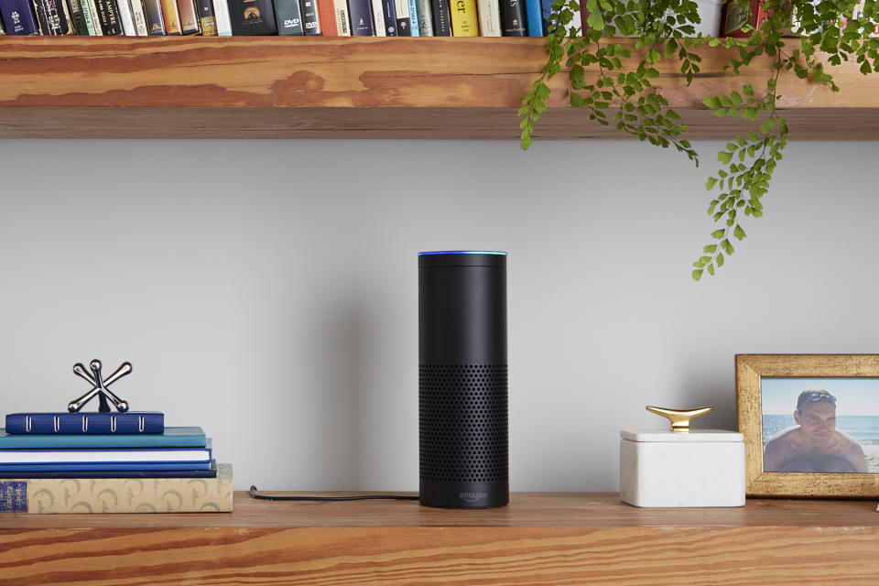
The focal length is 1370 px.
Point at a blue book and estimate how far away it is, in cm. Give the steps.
Location: (85, 422)
Edges: (6, 422), (164, 422)
Size in pixels = 164 − 6 = 158 px
Actual size ≈ 14.1 cm
Distance from the camera = focal length × actual size / size in pixels = 1370 × 14.1 / 158 = 122.3 cm
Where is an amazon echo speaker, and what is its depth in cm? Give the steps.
Location: (462, 379)
Edges: (461, 251), (464, 507)
Size in pixels = √((464 − 461)² + (507 − 251)²) = 256 px
Actual size ≈ 23.6 cm
Distance from the camera = focal length × actual size / size in pixels = 1370 × 23.6 / 256 = 126.3 cm
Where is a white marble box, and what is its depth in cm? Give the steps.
Location: (682, 468)
Edges: (620, 467), (743, 469)
Size in pixels = √((743 − 620)² + (469 − 467)²) = 123 px
Actual size ≈ 11.5 cm
Distance from the camera = focal length × actual size / size in pixels = 1370 × 11.5 / 123 = 128.1 cm
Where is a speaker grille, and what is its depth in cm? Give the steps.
Location: (462, 423)
Edges: (460, 364), (466, 482)
Size in pixels = √((466 − 460)² + (482 − 364)²) = 118 px
Actual size ≈ 10.8 cm
Distance from the camera = focal length × actual size / size in pixels = 1370 × 10.8 / 118 = 125.4 cm
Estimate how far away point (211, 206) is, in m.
1.407
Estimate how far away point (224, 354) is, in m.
1.402
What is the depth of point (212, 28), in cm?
122.6
